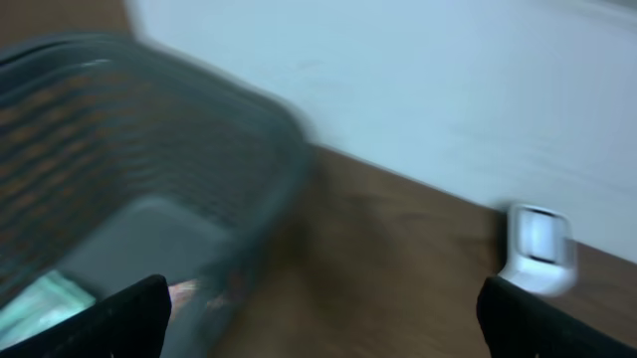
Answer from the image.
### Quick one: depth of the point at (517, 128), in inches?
19.3 inches.

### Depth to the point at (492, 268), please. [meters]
0.550 meters.

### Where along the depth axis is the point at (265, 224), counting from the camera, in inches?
9.2 inches.

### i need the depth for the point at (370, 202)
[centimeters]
59.8 centimeters.

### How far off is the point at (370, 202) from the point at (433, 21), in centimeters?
31.1 centimeters.

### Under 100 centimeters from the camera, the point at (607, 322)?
Yes.

